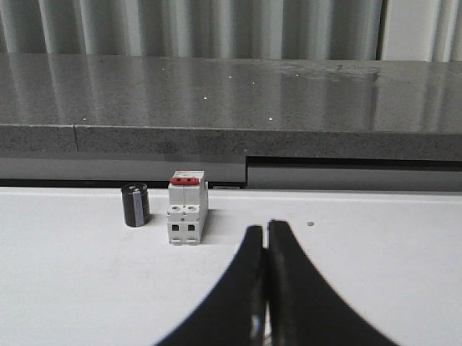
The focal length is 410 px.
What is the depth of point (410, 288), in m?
0.398
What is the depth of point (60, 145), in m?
0.565
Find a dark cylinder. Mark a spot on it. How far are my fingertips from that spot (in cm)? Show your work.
Where the fingertips would meet: pixel (275, 255), depth ≈ 11.7 cm
Dark cylinder: pixel (134, 192), depth ≈ 47.6 cm
Forward = object depth - fingertip depth = 47.6 - 11.7 = 35.9 cm
Right of the fingertips ≈ -15.2 cm
Down from the fingertips ≈ 2.5 cm
Straight-line distance = √(forward² + right² + down²) = √(35.9² + (-15.2)² + 2.5²) = 39.1 cm
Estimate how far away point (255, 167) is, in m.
0.573
